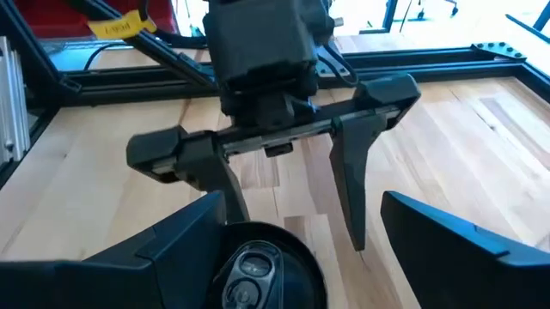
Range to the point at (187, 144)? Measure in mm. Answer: approximately 158 mm
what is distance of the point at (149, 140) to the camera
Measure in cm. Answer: approximately 15.8 cm
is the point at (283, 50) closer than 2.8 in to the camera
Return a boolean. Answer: false
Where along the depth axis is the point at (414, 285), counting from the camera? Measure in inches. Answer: approximately 3.3 in
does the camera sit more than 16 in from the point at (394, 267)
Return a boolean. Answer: false
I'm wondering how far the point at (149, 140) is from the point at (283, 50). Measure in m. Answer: approximately 0.092 m
